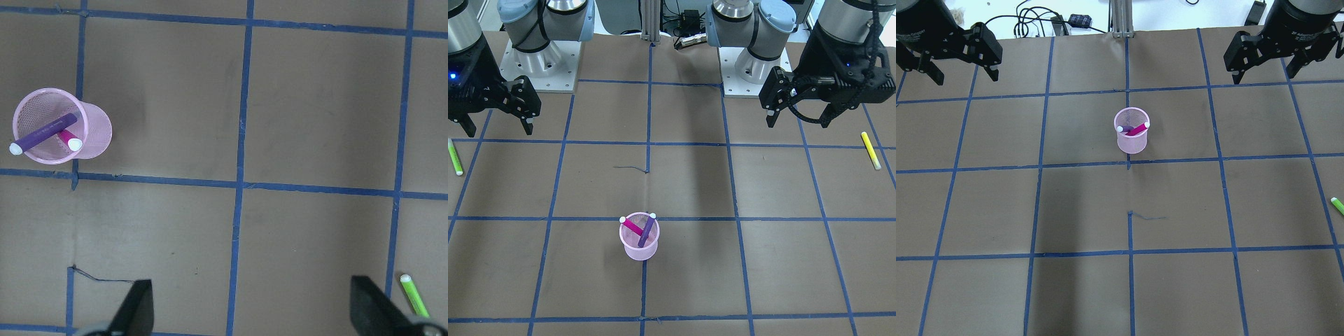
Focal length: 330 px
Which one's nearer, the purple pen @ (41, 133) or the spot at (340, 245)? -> purple pen @ (41, 133)
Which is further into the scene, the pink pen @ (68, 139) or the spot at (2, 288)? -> spot at (2, 288)
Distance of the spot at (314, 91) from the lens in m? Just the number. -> 0.484
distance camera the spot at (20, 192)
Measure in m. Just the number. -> 0.489
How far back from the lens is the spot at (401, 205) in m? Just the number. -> 0.492
